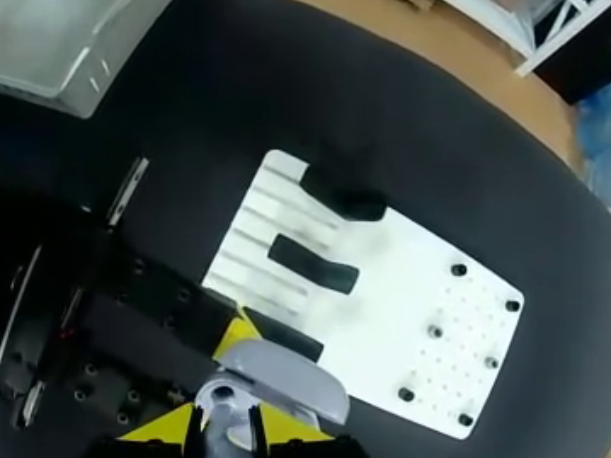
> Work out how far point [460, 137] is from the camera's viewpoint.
34.7 cm
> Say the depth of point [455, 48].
133.9 cm
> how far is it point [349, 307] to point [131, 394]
20.1 cm
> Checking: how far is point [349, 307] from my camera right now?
29.0 cm
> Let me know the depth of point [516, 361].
31.9 cm
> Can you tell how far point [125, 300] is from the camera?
12.0 cm
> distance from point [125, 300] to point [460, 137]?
34.8 cm
